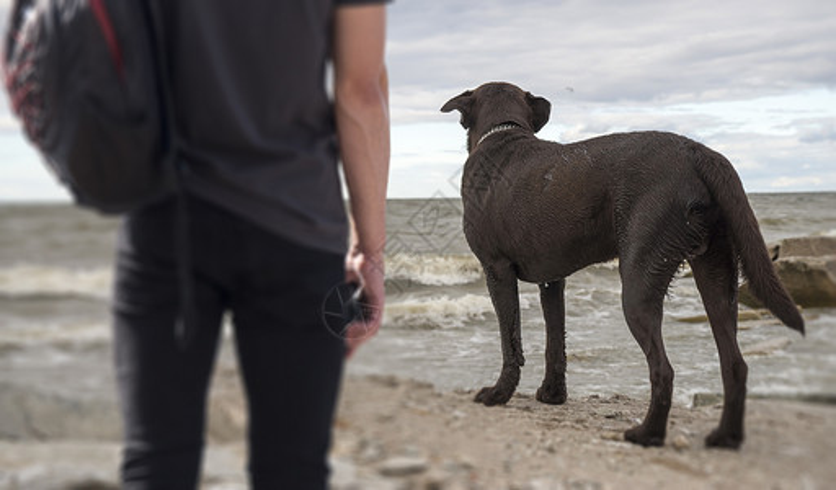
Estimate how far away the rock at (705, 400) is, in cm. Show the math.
Opposite edges: (691, 400), (722, 397)
Real size ≈ 20.6 cm
Apparent size = sqrt((722 - 691)^2 + (400 - 397)^2) = 31 px
Focal length ≈ 790 px
Distance = focal length * real size / apparent size = 790 * 20.6 / 31 = 525.0 cm
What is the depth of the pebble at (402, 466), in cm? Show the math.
Opposite edges: (376, 467), (428, 465)
Real size ≈ 20.8 cm
Apparent size = sqrt((428 - 376)^2 + (467 - 465)^2) = 52 px
Distance = focal length * real size / apparent size = 790 * 20.8 / 52 = 316.0 cm
